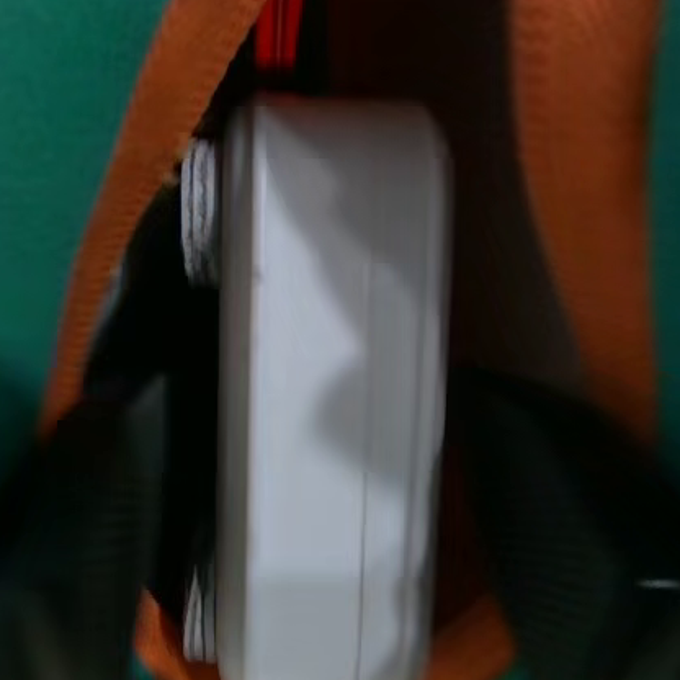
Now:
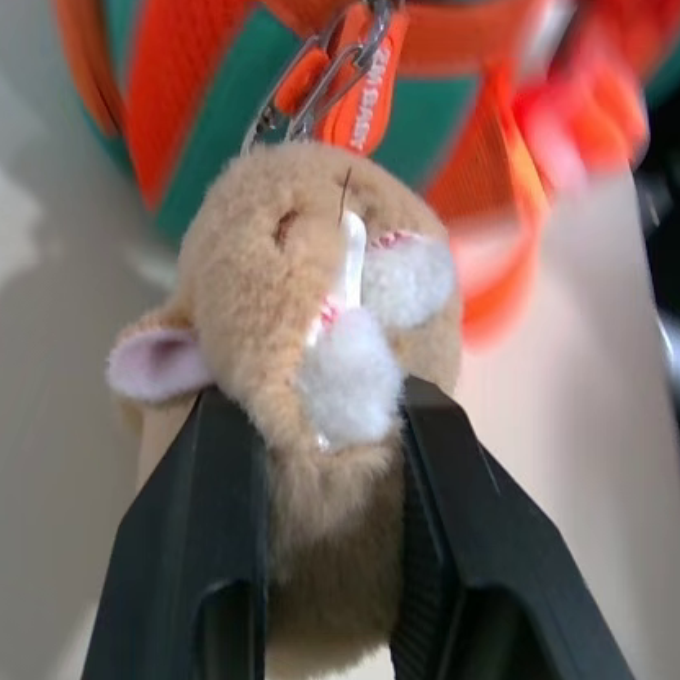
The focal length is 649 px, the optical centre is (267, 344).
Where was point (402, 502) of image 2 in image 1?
on the gripper
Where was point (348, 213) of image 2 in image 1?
out of view
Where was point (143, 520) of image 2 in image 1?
on the gripper
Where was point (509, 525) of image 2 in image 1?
on the gripper
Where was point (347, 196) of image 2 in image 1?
out of view
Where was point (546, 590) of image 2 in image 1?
on the gripper
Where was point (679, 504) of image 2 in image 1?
out of view
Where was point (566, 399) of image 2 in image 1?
out of view
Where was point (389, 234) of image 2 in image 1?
out of view
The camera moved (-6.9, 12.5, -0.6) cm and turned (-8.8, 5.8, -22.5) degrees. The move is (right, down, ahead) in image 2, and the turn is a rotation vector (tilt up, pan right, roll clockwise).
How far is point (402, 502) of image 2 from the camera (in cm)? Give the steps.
Same point in image 1: it moves with the camera, so can't triangulate
Depth by eye ~ 7.3 cm
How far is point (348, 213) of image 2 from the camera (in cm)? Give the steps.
Same point in image 1: out of view, so can't triangulate
Depth by eye ~ 9.0 cm
